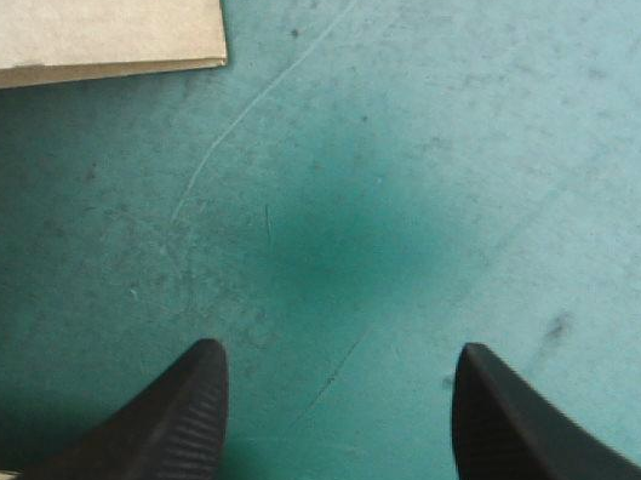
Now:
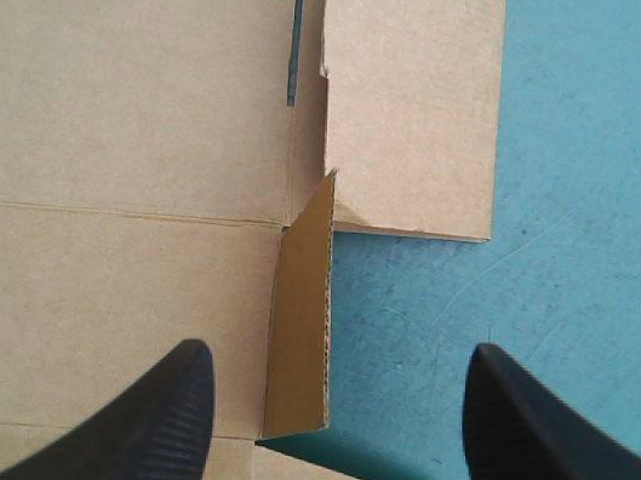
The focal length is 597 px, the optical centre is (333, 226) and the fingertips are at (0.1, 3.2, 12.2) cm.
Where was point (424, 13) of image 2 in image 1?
out of view
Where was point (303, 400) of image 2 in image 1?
out of view
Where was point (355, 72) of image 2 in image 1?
out of view
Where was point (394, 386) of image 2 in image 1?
[133, 320]
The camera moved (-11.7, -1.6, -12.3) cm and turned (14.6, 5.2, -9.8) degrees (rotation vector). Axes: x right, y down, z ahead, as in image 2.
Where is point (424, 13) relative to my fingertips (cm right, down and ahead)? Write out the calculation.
In image 1: out of view, so can't triangulate
Depth by eye ≈ 27.6 cm
Right of the camera = (x - centre x) × depth / focal length = (424 - 333) × 27.6 / 597 = 4.2 cm
Down from the camera = (y - centre y) × depth / focal length = (13 - 226) × 27.6 / 597 = -9.8 cm
Offset = (right, down, depth) - fingertips = (4.2, -9.8, 27.6) - (0.1, 3.2, 12.2) = (4.1, -13.0, 15.4) cm
Would the fingertips close on that exact spot? no
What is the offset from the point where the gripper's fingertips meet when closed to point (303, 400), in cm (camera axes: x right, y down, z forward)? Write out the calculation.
In image 1: out of view, so can't triangulate
Depth by eye ≈ 21.2 cm
Right of the camera = (x - centre x) × depth / focal length = (303 - 333) × 21.2 / 597 = -1.1 cm
Down from the camera = (y - centre y) × depth / focal length = (400 - 226) × 21.2 / 597 = 6.2 cm
Offset = (right, down, depth) - fingertips = (-1.1, 6.2, 21.2) - (0.1, 3.2, 12.2) = (-1.2, 3.0, 9.0) cm
Would the fingertips close on that exact spot? no
